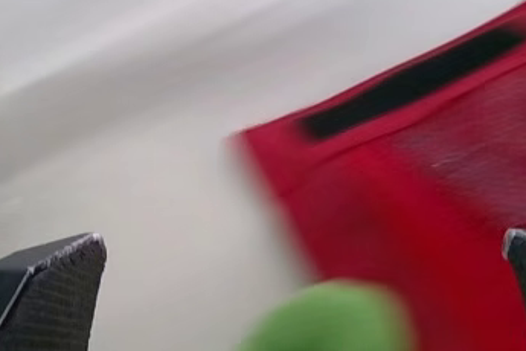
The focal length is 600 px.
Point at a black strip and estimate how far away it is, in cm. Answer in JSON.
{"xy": [452, 64], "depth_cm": 27.1}
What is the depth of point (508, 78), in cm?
25.2
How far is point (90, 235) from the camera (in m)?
0.101
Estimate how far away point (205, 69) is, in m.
0.339
